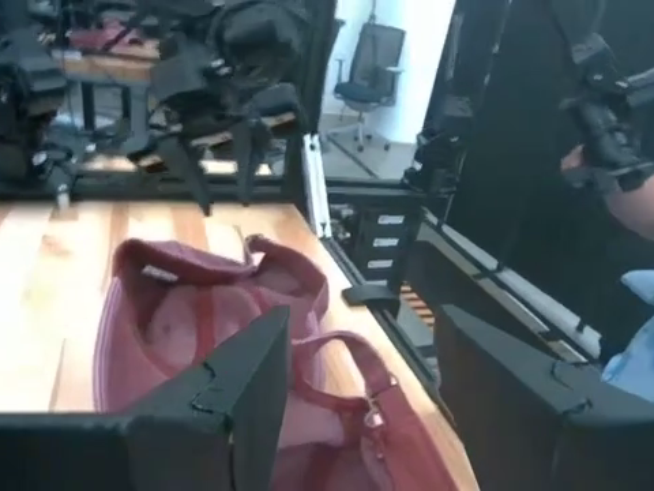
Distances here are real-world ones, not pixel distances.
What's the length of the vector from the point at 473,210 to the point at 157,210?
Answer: 234.2 centimeters
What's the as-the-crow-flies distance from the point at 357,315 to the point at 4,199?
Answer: 45.7 centimeters
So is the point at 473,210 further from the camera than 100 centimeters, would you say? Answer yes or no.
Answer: yes
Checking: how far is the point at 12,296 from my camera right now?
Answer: 38.3 centimeters
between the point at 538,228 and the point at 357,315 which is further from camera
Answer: the point at 538,228
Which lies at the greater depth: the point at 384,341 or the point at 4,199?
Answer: the point at 4,199
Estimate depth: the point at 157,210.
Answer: 58.0 centimeters
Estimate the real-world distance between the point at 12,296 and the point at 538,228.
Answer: 227.4 centimeters
